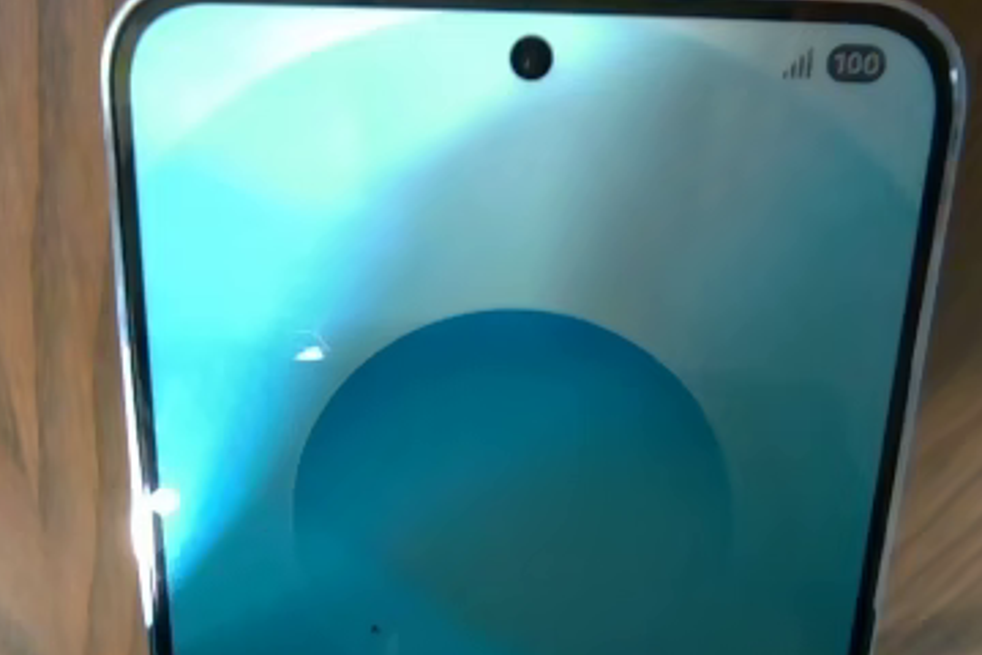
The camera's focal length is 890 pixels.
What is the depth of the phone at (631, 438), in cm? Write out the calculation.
Physical span ≈ 7.0 cm
Opposite edges: (132, 438), (904, 438)
Span in the image = 904 − 132 = 772 px
Depth = focal length × physical span / span in the image = 890 × 7.0 / 772 = 8.1 cm
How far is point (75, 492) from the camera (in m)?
0.179
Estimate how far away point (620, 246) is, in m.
0.075
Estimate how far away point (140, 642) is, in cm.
22.1
